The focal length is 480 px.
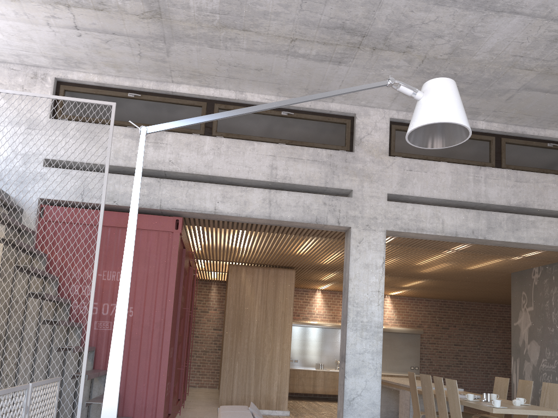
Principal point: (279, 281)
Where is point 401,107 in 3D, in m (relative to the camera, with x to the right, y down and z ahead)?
(1.83, -2.60, 7.14)

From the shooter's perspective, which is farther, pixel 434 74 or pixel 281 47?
pixel 434 74

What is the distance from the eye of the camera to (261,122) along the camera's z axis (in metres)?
7.06

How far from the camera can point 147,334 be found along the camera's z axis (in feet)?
21.3

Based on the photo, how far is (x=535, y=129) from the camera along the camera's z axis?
295 inches

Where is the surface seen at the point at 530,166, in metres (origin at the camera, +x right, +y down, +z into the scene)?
(3.96, -1.81, 7.53)

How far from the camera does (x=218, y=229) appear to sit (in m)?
8.65

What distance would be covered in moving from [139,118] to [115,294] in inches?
99.9

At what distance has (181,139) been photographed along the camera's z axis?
6.77m

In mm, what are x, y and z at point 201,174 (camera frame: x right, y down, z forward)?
(-1088, -1504, 6741)

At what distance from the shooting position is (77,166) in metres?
6.72

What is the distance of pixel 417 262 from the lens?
368 inches

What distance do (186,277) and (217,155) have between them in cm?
252

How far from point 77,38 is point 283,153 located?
118 inches

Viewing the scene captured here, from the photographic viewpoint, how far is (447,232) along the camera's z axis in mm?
7091

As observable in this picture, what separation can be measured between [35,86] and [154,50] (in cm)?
186

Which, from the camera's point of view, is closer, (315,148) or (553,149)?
(315,148)

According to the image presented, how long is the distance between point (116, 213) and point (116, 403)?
4.53 meters

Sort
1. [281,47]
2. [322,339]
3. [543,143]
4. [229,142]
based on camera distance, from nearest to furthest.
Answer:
[281,47] < [229,142] < [543,143] < [322,339]

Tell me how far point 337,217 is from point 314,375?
7416mm

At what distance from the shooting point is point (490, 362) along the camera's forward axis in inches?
600

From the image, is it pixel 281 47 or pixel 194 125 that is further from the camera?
pixel 194 125

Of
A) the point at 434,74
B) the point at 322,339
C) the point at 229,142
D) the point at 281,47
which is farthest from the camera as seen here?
the point at 322,339
